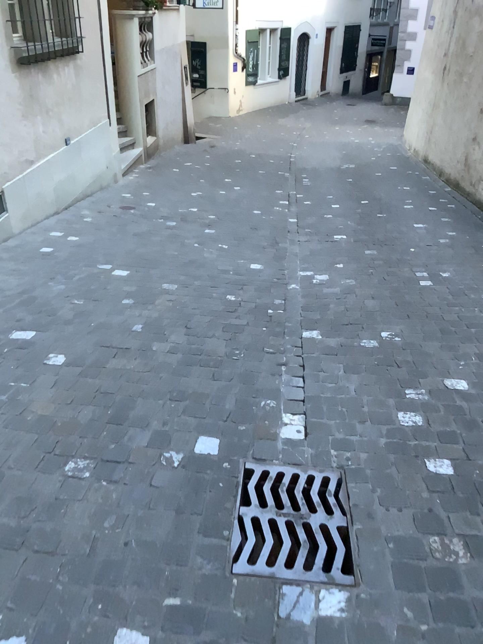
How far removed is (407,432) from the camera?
2.20 metres

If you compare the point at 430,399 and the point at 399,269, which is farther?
the point at 399,269

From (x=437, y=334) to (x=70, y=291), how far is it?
229 centimetres

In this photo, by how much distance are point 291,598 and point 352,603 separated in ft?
0.54

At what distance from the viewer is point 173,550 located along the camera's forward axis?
162 cm

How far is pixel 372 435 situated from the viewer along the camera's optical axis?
219cm

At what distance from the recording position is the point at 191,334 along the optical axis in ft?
9.90

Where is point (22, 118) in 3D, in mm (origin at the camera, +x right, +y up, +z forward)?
(-1872, 1691, 4625)

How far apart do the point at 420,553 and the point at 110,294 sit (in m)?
2.48

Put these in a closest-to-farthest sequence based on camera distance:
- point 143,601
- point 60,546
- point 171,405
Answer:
point 143,601
point 60,546
point 171,405

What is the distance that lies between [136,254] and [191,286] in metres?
0.83

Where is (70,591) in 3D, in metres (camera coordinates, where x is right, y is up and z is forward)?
(-0.46, -0.75, 1.47)

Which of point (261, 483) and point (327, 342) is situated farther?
point (327, 342)

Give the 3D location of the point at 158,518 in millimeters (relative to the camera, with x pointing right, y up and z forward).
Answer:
(-264, -654, 1733)

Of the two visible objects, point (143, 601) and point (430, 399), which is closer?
point (143, 601)

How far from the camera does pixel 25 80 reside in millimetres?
4633

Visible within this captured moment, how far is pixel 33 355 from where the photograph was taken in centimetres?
268

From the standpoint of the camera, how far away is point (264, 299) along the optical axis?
361 cm

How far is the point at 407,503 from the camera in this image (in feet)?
6.01

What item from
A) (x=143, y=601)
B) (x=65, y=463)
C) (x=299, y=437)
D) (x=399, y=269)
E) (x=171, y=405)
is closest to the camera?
(x=143, y=601)

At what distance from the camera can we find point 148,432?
214 centimetres

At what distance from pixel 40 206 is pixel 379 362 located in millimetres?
3582

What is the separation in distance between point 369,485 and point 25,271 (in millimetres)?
2904
